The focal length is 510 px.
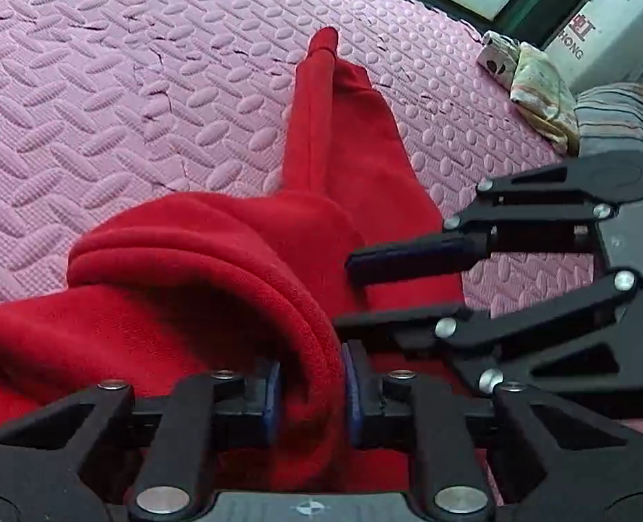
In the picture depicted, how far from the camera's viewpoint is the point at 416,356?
176mm

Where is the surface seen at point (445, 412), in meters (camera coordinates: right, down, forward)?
(0.023, 0.028, 0.089)

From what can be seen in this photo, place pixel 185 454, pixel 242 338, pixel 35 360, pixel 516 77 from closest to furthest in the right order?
pixel 185 454 → pixel 35 360 → pixel 242 338 → pixel 516 77

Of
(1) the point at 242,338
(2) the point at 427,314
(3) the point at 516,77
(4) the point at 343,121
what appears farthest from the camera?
(3) the point at 516,77

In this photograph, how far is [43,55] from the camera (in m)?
0.29

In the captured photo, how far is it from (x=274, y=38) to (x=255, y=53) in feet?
0.15

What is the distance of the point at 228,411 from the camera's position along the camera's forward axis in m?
0.10

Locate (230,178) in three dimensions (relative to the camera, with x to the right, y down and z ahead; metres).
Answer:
(-0.056, -0.051, 0.311)

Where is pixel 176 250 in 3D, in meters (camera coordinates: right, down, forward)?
(-0.041, -0.003, 0.140)

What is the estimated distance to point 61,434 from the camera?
8.1cm

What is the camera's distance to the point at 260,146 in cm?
34.4

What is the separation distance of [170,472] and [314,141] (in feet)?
0.91

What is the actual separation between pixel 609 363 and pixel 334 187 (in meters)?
0.23

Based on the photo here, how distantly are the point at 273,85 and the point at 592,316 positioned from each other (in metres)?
0.32

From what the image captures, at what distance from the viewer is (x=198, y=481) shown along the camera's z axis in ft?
0.22

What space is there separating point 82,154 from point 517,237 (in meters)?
0.23

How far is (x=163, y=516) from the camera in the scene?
0.191 feet

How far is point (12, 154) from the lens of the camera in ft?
0.78

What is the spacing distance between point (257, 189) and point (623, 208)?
0.21m

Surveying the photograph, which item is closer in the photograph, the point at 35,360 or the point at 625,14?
the point at 35,360

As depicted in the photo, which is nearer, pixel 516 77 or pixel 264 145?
pixel 264 145

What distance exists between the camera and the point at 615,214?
7.06 inches

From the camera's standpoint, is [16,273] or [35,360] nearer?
[35,360]
